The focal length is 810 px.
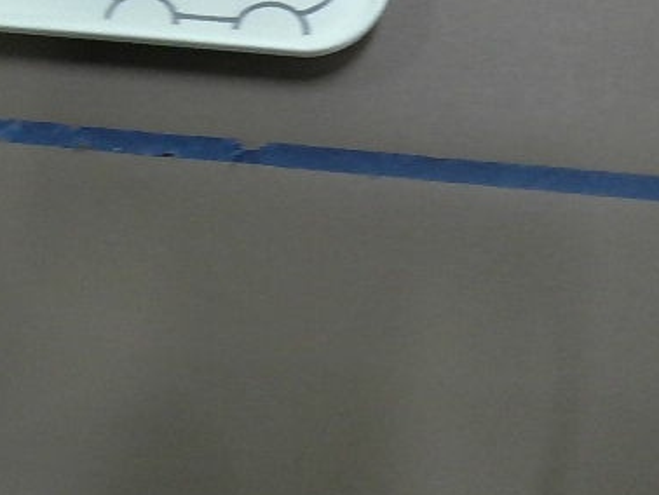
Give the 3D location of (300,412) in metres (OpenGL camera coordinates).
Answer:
(-0.011, -0.063, -0.314)

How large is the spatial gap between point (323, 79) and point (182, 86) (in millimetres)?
59

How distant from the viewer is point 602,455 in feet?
1.004

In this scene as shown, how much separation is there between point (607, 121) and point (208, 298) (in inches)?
6.77

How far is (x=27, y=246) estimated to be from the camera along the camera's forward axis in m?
0.326

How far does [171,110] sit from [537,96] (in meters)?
0.148

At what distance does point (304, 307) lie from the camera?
31.7 centimetres

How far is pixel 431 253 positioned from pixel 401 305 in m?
0.023

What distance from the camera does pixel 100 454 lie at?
31.6 cm

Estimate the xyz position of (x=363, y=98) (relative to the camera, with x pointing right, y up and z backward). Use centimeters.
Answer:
(1.4, 6.0, -32.4)

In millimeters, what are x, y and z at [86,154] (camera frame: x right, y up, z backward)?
(-100, 39, -328)

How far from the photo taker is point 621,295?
31.1 cm

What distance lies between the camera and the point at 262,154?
1.064 feet

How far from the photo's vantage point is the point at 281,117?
1.067 ft

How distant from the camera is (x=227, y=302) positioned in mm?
319

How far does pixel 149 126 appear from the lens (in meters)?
0.328

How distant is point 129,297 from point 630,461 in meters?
0.200

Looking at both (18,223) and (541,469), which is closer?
(541,469)

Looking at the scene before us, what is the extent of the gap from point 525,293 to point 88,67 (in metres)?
0.200

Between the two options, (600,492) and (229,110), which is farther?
(229,110)
